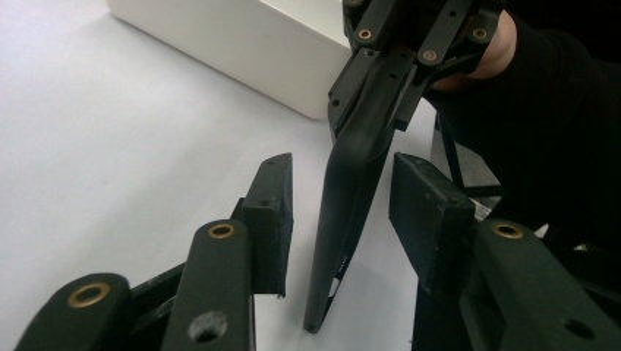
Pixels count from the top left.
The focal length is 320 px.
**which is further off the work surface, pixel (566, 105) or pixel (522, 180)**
It's pixel (566, 105).

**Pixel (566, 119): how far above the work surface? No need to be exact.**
It's 0.13 m up.

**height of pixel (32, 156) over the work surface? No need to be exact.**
Its height is 0.00 m.

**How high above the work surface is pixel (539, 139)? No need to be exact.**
Its height is 0.11 m.

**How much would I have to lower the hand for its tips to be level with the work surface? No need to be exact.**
I'd estimate 0.14 m.

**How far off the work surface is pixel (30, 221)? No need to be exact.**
Its height is 0.00 m.

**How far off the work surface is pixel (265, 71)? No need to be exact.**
Its height is 0.03 m.

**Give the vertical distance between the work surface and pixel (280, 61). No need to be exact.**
It's 0.05 m up.

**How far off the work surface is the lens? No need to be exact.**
It's 0.22 m up.

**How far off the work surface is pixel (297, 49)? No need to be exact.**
Its height is 0.07 m.

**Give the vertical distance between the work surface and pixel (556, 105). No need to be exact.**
It's 0.14 m up.

